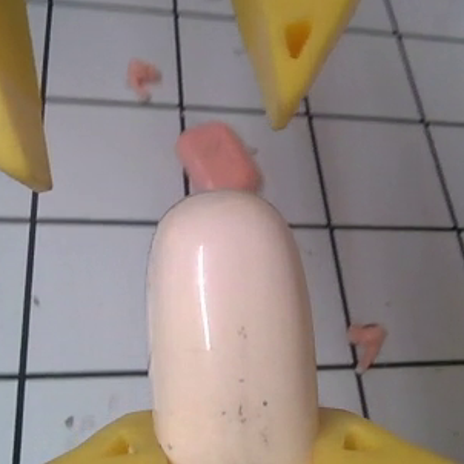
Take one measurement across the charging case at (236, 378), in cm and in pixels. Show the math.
Real size ≈ 2.2 cm
Endpoints: (151, 383), (315, 374)
Size in the image = √((315 − 151)² + (383 − 374)²) = 164 px
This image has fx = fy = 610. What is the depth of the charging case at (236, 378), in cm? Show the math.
Depth = focal length × real size / size in the image = 610 × 2.2 / 164 = 8.2 cm
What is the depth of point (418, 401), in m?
0.377
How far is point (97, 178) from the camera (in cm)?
40.9
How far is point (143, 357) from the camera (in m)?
0.356
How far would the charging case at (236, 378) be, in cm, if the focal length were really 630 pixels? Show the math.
Depth = focal length × real size / size in the image = 630 × 2.2 / 164 = 8.5 cm
